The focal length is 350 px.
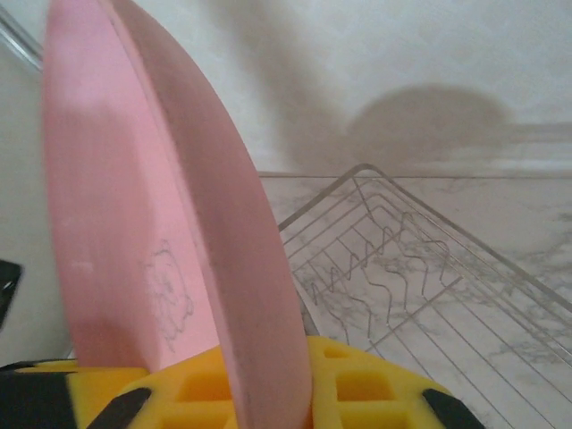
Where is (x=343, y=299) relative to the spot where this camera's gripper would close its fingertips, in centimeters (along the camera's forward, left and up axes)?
(43.5, -8.6, -8.8)

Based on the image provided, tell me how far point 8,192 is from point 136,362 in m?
0.662

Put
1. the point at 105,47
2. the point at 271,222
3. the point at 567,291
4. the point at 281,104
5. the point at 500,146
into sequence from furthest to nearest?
the point at 281,104, the point at 500,146, the point at 567,291, the point at 105,47, the point at 271,222

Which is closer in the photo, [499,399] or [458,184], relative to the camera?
[499,399]

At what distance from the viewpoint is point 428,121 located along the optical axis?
49.4 centimetres

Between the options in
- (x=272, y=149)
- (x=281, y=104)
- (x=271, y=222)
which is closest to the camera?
(x=271, y=222)

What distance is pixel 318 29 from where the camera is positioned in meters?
0.429

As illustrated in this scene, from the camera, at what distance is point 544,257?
450 millimetres

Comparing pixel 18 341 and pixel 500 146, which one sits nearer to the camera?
pixel 500 146

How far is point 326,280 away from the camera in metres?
0.559

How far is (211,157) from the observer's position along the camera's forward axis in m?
0.062

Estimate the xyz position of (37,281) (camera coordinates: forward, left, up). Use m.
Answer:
(0.706, 0.503, -0.131)

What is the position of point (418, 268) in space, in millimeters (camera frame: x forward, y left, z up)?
(509, -193, -74)

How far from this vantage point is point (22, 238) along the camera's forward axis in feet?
2.229

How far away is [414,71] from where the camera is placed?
0.435 m

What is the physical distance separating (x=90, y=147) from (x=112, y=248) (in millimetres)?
49

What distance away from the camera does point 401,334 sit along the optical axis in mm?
466

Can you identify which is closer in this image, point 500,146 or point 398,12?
point 398,12

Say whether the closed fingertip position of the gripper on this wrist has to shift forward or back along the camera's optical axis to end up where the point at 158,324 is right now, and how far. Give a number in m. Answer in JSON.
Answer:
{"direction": "forward", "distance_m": 0.063}

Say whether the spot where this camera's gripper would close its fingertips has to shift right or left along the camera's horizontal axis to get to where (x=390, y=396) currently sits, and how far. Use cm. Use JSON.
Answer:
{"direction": "right", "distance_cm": 1.8}

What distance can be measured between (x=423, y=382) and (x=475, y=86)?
45.6 centimetres

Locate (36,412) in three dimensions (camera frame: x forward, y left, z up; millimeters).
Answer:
(152, 108, -85)

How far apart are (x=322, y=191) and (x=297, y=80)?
0.224m

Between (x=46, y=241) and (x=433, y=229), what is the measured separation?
29.21 inches

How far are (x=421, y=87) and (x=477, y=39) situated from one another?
0.275ft

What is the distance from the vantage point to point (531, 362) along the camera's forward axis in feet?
1.289

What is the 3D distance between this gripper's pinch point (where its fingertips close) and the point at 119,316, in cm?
12.3
